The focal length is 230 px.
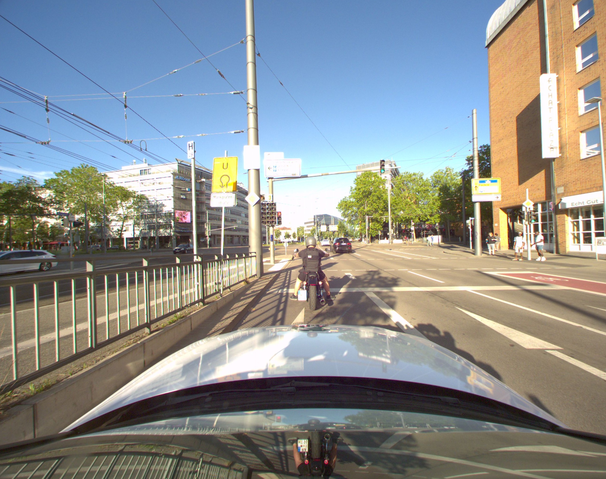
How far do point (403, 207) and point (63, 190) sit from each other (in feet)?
257

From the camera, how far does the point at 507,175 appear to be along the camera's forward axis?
19985 millimetres

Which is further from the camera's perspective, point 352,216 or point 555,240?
point 352,216

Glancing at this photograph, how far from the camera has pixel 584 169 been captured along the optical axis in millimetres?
14303

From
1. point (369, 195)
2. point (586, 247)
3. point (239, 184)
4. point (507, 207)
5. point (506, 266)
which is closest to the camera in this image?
point (239, 184)

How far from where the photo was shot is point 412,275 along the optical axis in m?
9.32

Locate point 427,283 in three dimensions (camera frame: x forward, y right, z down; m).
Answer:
(7.63, 4.03, 1.51)

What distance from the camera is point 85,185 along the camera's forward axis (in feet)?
167

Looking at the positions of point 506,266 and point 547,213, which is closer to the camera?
point 506,266

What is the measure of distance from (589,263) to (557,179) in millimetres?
7666

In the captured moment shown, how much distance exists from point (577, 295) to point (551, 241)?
15763 mm

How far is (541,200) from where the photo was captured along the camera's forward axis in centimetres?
1715

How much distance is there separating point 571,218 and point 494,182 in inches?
199

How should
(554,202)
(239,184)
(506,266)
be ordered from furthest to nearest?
(554,202) > (506,266) > (239,184)

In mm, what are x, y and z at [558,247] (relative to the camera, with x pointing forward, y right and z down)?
(15913, 17662, 651)

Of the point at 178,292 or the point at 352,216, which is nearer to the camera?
the point at 178,292

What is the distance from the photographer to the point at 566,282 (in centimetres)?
740

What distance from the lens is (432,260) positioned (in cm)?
1539

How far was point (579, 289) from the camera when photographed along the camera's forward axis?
6372mm

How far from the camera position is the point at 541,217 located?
17436 millimetres

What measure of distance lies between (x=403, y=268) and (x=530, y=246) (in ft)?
48.6

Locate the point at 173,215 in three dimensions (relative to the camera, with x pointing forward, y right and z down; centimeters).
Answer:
(6376, -3764, -620)

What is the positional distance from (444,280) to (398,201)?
190 feet
